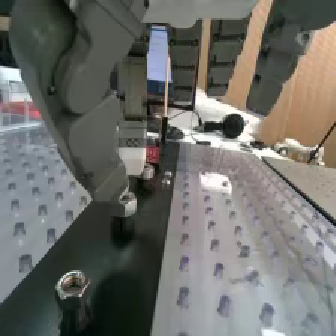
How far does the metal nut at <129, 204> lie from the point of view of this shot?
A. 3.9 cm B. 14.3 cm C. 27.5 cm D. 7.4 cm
B
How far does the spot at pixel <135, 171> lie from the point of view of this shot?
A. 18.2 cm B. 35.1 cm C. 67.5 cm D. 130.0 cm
A
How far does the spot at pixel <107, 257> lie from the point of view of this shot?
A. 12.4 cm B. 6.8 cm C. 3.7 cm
A
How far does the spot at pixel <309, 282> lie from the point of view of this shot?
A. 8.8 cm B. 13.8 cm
B
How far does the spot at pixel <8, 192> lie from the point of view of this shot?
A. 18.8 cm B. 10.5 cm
A
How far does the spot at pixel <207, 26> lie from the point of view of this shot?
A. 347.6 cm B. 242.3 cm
B
